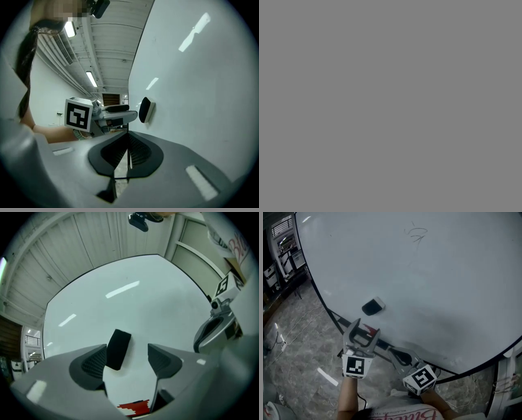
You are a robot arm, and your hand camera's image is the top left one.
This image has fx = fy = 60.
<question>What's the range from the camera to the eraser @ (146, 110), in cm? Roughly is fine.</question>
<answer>24 centimeters</answer>
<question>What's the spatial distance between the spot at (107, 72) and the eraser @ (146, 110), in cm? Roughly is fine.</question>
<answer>221 centimeters</answer>
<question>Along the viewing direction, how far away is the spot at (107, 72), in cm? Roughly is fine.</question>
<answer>195 centimeters</answer>
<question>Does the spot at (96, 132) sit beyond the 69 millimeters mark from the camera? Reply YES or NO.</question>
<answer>YES</answer>
